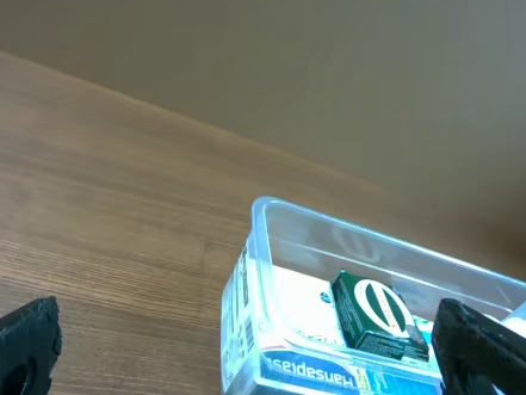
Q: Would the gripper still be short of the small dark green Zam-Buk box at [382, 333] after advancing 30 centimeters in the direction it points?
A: Nope.
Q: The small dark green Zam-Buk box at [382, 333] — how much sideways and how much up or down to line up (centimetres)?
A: Right 10.0 centimeters; down 15.9 centimeters.
